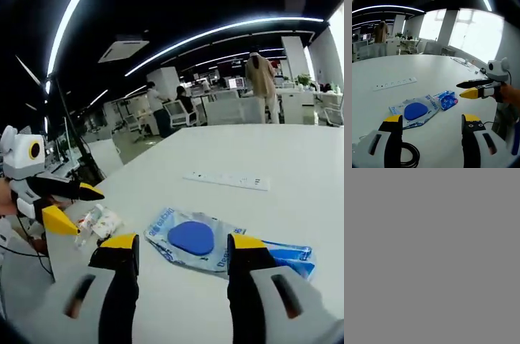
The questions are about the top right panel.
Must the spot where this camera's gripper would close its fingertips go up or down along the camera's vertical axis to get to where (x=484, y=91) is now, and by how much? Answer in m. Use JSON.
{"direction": "up", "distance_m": 0.030}

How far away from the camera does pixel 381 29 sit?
1328 mm

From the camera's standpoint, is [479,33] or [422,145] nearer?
[422,145]

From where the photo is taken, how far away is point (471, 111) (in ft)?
1.298

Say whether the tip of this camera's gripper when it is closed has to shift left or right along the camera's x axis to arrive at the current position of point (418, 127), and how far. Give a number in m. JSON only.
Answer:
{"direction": "left", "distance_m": 0.056}

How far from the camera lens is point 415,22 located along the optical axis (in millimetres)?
3659

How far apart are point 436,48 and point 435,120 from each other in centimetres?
200.5

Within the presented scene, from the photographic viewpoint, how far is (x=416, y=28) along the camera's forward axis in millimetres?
3729

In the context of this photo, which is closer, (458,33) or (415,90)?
(415,90)

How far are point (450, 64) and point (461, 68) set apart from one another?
0.180 meters

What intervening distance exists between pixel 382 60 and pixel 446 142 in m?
0.888

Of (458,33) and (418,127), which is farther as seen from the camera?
(458,33)

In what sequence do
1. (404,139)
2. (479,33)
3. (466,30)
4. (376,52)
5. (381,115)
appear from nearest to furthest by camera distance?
(404,139), (381,115), (376,52), (479,33), (466,30)

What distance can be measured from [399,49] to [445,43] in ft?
9.679

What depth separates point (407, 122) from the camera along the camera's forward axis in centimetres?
24.1

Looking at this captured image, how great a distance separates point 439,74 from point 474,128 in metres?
0.603

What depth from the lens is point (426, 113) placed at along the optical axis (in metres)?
0.305

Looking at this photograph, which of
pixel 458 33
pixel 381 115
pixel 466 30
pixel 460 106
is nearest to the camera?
pixel 381 115

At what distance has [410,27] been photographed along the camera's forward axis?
4223mm

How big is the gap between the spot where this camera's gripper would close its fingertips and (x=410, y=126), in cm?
18.0

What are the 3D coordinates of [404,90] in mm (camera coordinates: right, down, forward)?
(-177, 35, 392)

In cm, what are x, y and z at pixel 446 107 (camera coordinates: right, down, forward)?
(5.2, 12.0, 36.2)

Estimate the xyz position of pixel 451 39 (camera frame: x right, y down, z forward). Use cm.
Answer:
(62.4, -166.8, 239.3)

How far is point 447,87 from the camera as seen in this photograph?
0.529 m

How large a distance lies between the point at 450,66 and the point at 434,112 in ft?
2.362

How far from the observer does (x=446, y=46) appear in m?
2.631

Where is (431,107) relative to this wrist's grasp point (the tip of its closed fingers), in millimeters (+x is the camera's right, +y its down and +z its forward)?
(-9, 59, 212)
